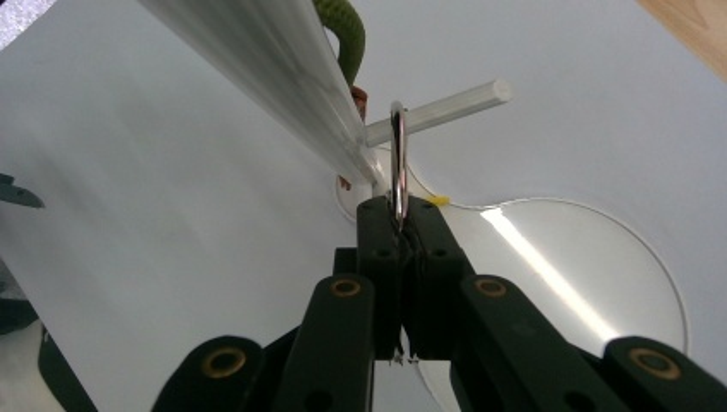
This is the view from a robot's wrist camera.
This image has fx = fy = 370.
- Can you tell if the white peg seen at column 439, row 109 is more than 9 inches away from the camera?
A. No
B. Yes
- A. No
- Taking the surface at column 338, row 330 as the reference, how far behind it is the surface at column 681, row 134 in depth?
A. 5.1 inches
B. 7.3 inches
- B. 7.3 inches
- Does the camera see the surface at column 462, row 282 at a greater distance than the surface at column 546, row 50?
A. No
B. Yes
- A. No
- what is distance of the surface at column 597, row 321 to the camera
A. 4.8 inches
B. 9.6 inches
C. 19.0 inches
D. 37.7 inches
- B. 9.6 inches
- Give the depth of the surface at column 642, row 72 relative to the camera.
A. 14.0 inches
B. 9.9 inches
- B. 9.9 inches
